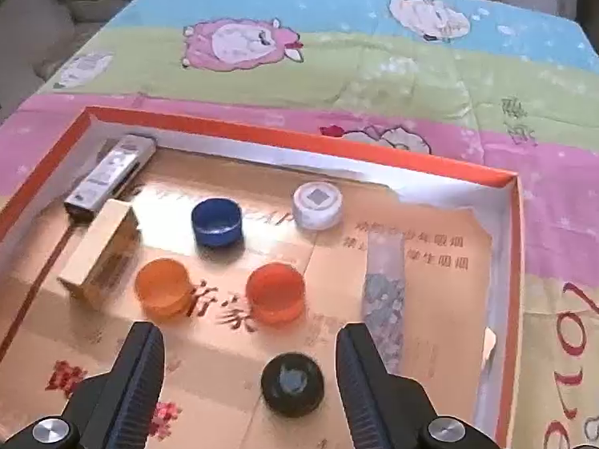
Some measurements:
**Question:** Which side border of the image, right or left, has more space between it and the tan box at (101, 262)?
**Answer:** Right.

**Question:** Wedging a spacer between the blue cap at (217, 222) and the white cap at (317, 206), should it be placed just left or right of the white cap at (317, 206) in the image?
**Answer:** Left.

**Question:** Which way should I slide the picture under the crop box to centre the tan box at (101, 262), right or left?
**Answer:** Right.

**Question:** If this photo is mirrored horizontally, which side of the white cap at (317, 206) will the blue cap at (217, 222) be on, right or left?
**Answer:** Right.

